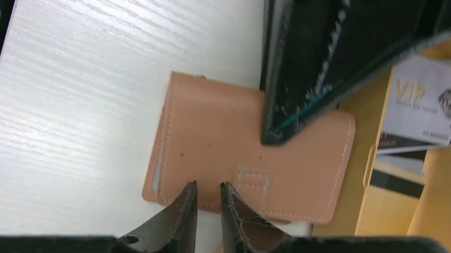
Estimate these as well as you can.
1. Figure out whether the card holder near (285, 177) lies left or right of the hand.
Right
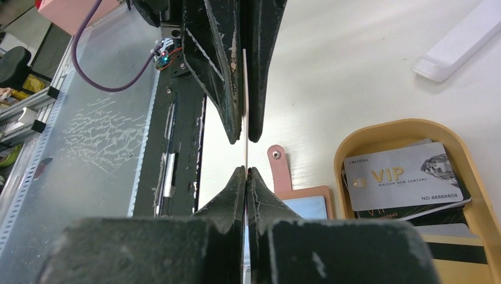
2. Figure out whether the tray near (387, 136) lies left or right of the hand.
Right
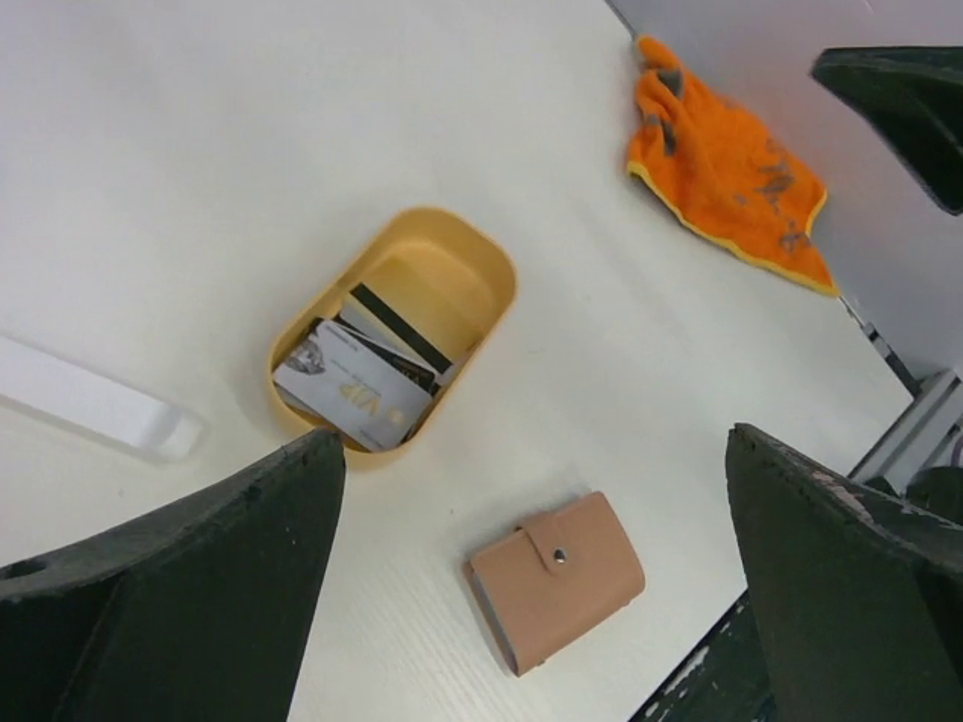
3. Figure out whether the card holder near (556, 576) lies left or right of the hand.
Right
